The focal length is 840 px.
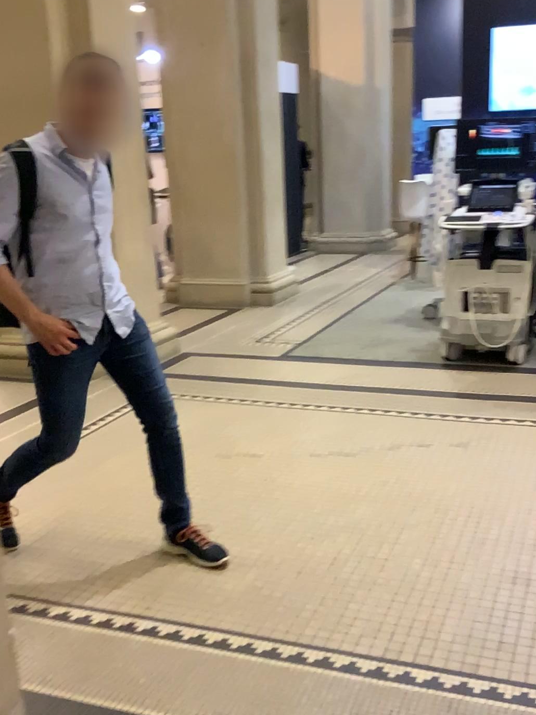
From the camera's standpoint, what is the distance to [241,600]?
2.68 m

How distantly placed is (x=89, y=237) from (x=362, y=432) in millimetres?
2039

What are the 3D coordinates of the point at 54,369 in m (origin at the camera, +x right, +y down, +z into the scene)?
(-0.69, 0.04, 2.74)

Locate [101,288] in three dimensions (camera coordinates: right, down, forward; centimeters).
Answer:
(-56, -23, 283)

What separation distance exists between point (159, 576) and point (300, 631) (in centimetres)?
60

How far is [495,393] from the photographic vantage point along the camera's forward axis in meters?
4.75

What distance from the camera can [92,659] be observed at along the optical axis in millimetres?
2416

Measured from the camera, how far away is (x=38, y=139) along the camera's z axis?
265 centimetres

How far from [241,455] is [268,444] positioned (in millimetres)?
202

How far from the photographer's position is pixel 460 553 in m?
2.93

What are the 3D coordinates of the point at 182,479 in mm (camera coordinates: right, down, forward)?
(-381, 546, 3740)

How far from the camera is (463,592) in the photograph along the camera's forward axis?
265 centimetres

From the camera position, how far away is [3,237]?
2.61 meters

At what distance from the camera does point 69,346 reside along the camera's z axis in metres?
2.73

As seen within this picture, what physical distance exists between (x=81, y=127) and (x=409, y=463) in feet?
6.92

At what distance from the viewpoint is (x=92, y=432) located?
14.7ft
